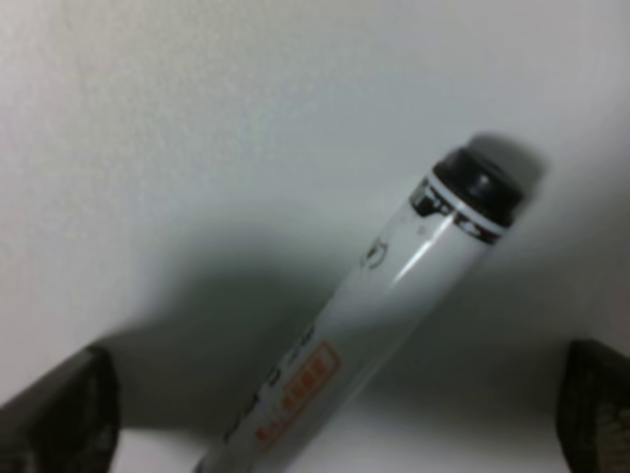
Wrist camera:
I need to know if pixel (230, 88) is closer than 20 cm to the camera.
yes
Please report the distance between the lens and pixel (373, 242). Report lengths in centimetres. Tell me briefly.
It's 10 cm away.
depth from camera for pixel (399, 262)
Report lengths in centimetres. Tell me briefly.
Approximately 9 cm.
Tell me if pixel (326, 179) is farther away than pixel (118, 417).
no
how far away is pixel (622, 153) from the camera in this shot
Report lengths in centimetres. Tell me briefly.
Depth: 10 cm.
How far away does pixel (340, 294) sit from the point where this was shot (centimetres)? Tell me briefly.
It's 10 cm away.
